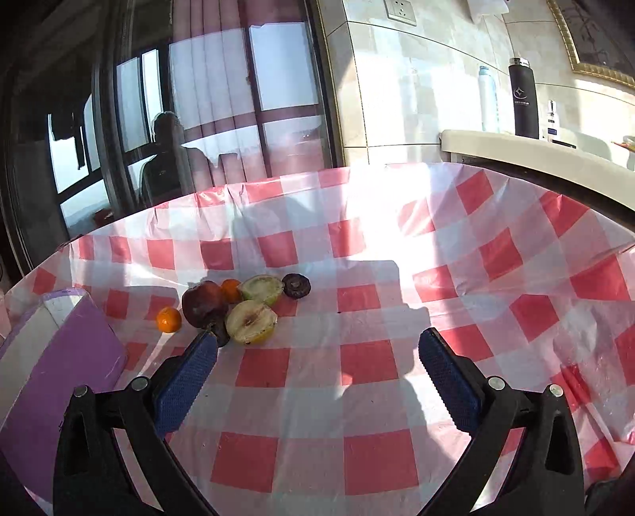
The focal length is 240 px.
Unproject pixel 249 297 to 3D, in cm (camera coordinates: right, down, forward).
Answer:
(-9.3, 4.6, 31.2)

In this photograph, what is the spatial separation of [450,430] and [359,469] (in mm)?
83

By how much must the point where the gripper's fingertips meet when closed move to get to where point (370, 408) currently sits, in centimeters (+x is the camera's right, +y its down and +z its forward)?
(4.5, 9.5, 6.0)

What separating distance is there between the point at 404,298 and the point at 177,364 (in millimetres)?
294

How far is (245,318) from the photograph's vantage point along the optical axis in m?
0.275

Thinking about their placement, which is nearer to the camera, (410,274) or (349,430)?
(349,430)

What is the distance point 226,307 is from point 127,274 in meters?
0.245

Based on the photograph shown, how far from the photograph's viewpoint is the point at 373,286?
34.5 centimetres

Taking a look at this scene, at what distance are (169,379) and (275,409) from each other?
0.552 ft

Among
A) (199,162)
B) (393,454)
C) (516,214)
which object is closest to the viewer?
(393,454)

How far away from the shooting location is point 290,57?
1.470 feet

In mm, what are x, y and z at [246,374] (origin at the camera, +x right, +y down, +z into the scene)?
(-80, 122, 240)

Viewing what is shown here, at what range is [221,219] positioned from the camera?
1.125 ft

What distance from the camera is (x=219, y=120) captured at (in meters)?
0.534

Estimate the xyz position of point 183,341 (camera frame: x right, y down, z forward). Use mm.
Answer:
(-189, 110, 291)

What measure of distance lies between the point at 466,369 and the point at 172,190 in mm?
711

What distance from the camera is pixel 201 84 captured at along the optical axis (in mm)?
469

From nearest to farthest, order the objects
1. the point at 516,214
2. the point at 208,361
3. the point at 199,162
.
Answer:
the point at 208,361 → the point at 516,214 → the point at 199,162

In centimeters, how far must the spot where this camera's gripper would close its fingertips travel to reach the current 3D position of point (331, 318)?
17.8

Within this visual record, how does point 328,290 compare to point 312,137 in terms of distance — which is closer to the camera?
point 328,290

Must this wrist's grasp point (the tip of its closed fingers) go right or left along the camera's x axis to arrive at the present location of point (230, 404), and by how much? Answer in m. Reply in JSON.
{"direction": "left", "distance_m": 0.091}

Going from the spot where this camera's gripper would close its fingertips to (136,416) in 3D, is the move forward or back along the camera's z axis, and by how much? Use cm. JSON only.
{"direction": "back", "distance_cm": 8.5}

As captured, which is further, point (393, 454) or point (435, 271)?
point (435, 271)

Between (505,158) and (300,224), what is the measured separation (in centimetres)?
40.2

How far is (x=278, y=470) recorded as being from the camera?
0.471ft

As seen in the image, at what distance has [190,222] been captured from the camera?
0.337m

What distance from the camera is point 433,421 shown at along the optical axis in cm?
16.3
